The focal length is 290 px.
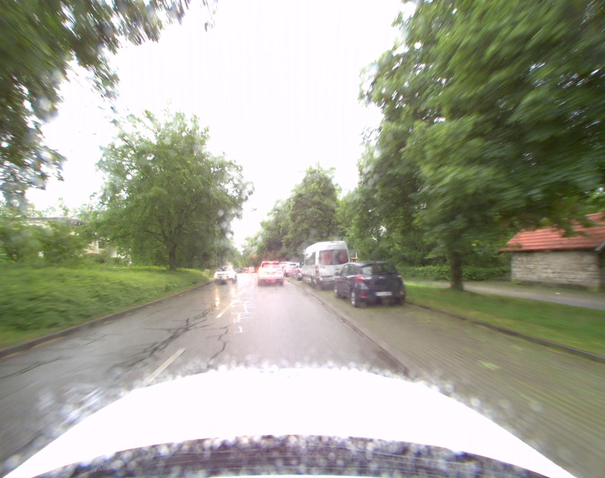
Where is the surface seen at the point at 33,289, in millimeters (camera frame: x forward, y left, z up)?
(7268, 7504, -1364)

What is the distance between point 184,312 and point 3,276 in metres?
6.13

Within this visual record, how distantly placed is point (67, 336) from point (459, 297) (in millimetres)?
11888

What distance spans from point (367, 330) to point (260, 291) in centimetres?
953

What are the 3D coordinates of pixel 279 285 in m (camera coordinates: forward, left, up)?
(18.75, 1.63, -3.09)

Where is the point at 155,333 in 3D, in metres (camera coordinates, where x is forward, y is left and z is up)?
(6.25, 3.42, -2.16)

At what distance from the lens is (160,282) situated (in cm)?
1424

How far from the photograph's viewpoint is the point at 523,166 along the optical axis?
6518 mm

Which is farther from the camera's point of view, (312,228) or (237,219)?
(312,228)

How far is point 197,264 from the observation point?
122ft

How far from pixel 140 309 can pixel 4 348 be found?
211 inches

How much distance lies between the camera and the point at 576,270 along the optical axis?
18.2 meters

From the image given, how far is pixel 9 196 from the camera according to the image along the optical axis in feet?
43.9

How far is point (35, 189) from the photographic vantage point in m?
12.2

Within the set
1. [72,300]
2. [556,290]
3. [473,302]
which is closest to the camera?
[72,300]

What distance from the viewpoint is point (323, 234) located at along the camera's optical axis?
39018 millimetres

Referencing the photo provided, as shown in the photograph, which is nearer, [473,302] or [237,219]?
[473,302]

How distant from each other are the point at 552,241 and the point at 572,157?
1721 centimetres

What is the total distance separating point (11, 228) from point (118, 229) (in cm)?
585

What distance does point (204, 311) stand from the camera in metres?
8.98

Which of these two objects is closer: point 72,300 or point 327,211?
point 72,300

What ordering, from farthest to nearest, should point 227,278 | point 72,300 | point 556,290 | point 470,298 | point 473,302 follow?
1. point 227,278
2. point 556,290
3. point 470,298
4. point 473,302
5. point 72,300

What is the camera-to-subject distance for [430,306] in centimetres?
857
